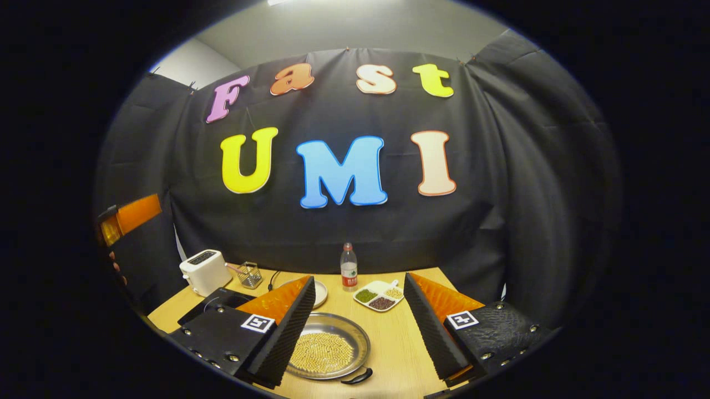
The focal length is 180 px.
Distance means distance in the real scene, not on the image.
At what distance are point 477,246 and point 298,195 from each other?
33.80 inches

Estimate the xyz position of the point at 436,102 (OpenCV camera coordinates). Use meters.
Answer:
(0.367, -0.520, 0.623)

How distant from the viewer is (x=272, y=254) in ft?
2.41

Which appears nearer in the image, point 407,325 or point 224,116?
point 407,325

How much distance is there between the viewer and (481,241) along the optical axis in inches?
26.32

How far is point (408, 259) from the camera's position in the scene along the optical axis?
0.73 m

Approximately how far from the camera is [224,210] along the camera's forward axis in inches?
27.05

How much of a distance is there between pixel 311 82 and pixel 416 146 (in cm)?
58.9

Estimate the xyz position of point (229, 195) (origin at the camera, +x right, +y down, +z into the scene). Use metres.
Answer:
(-0.591, -0.042, 0.682)

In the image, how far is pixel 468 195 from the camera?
0.66 meters

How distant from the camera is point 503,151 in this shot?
22.09 inches

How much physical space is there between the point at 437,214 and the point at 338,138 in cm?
54.0

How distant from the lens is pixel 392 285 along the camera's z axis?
61.7 centimetres

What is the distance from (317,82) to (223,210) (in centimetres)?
81.9

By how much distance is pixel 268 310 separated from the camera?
0.08 meters

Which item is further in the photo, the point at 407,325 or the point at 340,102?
the point at 340,102

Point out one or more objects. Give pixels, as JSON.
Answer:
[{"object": "light wooden table", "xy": [399, 343]}]
